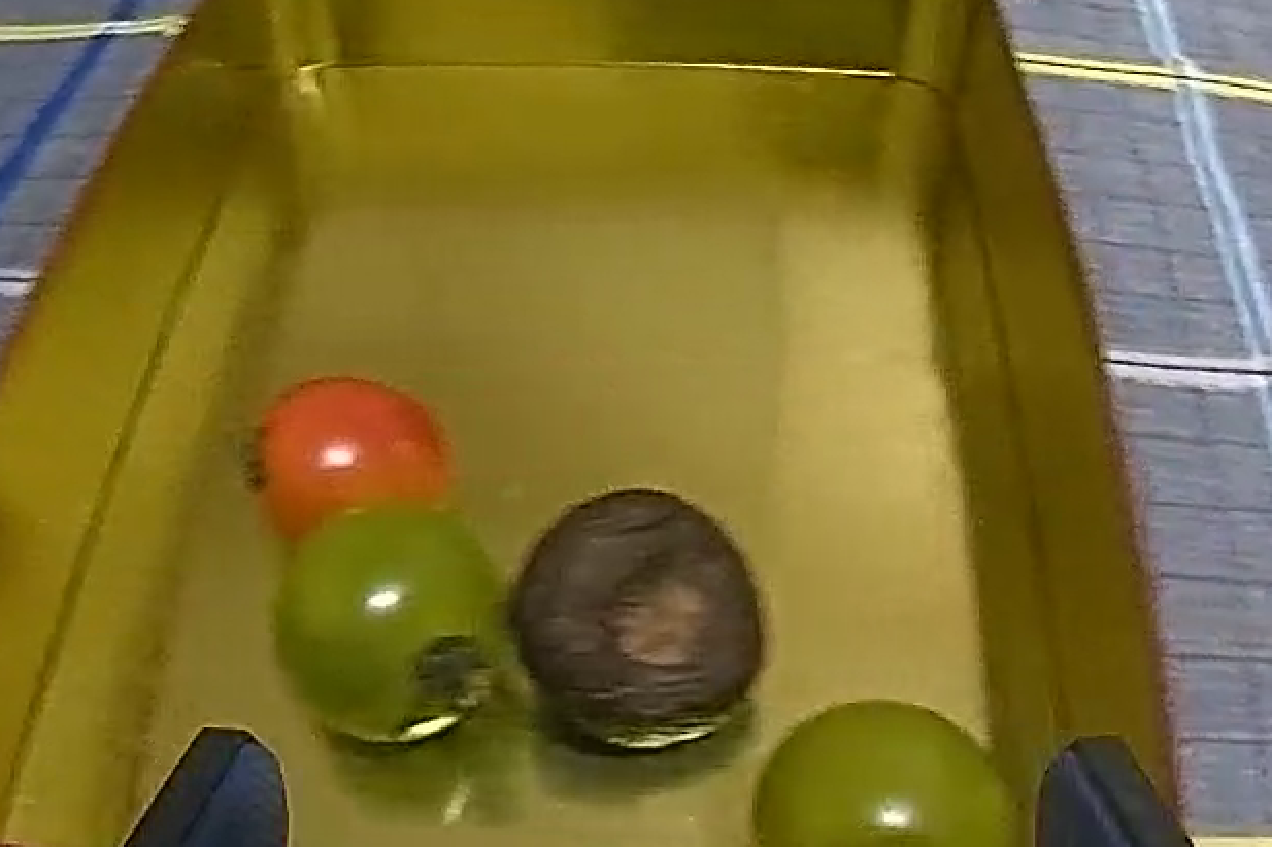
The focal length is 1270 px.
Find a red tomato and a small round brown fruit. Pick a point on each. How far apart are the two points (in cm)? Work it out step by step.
Red tomato: at (345, 444), depth ~ 20.7 cm
Small round brown fruit: at (631, 602), depth ~ 18.9 cm
Gap across the image ~ 5.4 cm
Depth gap = 20.7 - 18.9 = 1.8 cm
Total distance = sqrt(gap across the image**2 + depth gap**2) = sqrt(5.4**2 + 1.8**2) = 5.7 cm
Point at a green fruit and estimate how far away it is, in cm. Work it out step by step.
Location: (392, 594)
Opposite edges: (387, 505), (387, 744)
Span in pixels = 744 - 505 = 239 px
Actual span ~ 3.6 cm
Depth = focal length * actual span / span in pixels = 1270 * 3.6 / 239 = 19.1 cm
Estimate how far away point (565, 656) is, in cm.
18.5
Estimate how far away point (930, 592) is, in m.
0.221
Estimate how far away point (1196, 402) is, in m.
0.250
